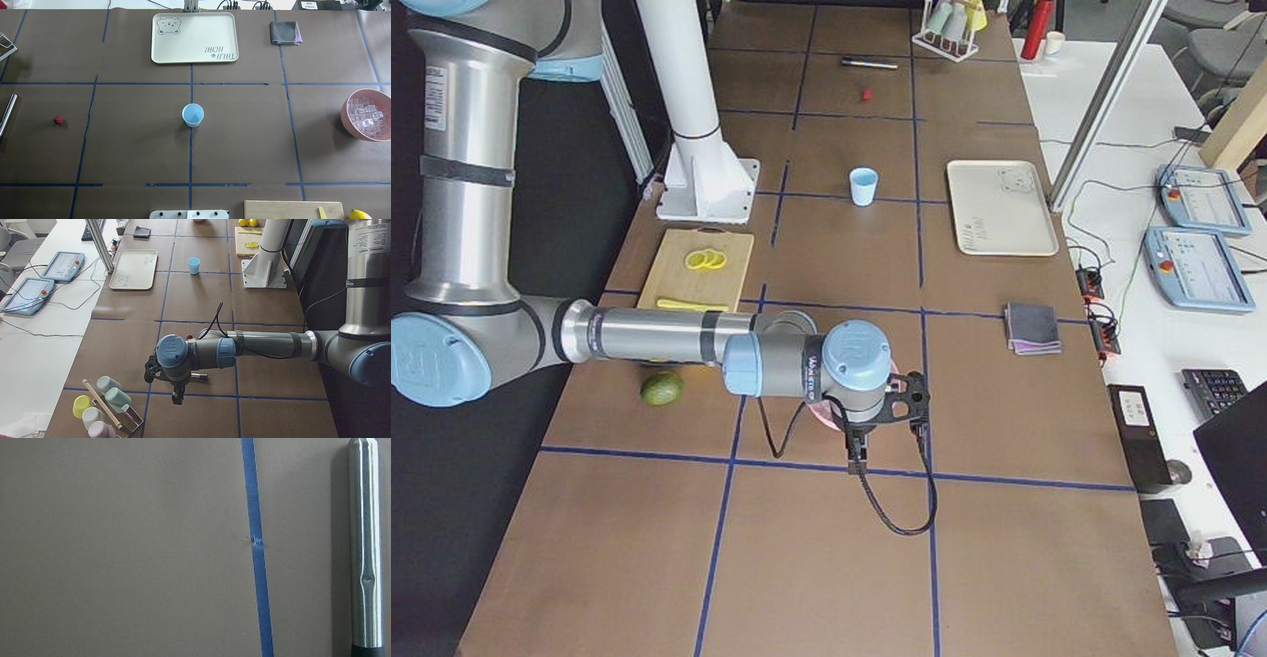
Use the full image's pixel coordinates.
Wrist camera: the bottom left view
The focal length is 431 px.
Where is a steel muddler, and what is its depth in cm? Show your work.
Location: (367, 574)
Endpoints: (352, 563), (382, 563)
Span in pixels = 382 − 352 = 30 px
Physical span ≈ 2.4 cm
Depth = focal length × physical span ÷ span in pixels = 431 × 2.4 ÷ 30 = 34.5 cm
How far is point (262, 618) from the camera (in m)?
0.36
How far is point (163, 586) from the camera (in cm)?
35.2
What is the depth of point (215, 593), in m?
0.36
